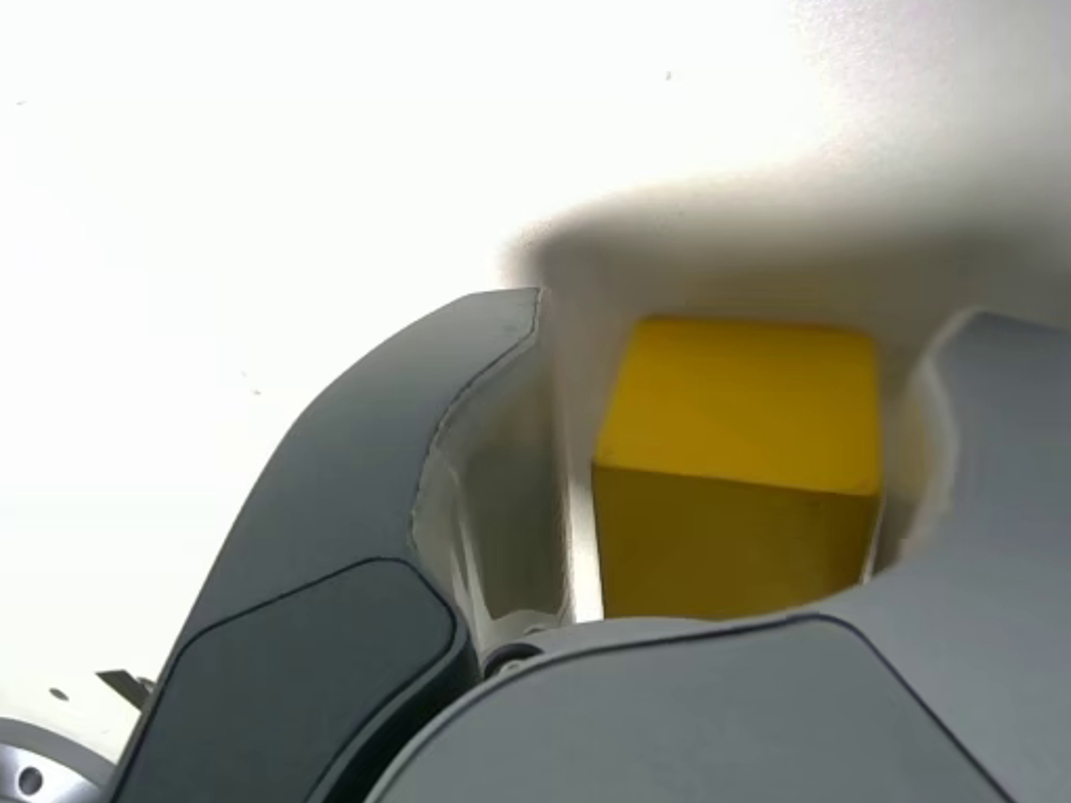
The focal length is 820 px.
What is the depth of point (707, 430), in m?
0.121
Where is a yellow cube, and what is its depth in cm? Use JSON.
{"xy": [740, 460], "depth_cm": 11.5}
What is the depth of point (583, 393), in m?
0.163
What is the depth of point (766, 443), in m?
0.117
